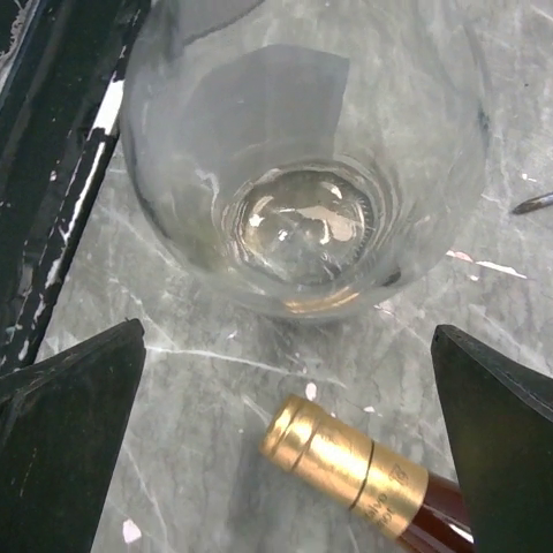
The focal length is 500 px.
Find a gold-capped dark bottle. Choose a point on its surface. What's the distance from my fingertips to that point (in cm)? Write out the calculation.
Where the fingertips would meet: pixel (284, 337), depth ≈ 14.9 cm
Gold-capped dark bottle: pixel (408, 500), depth ≈ 18.3 cm
Forward = object depth - fingertip depth = 18.3 - 14.9 = 3.4 cm
Right of the fingertips ≈ 4.4 cm
Down from the fingertips ≈ 6.5 cm
Distance = sqrt(forward^2 + right^2 + down^2) = sqrt(3.4^2 + 4.4^2 + 6.5^2) = 8.6 cm
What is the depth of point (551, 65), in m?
0.259
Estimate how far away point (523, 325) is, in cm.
24.2
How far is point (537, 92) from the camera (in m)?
0.257
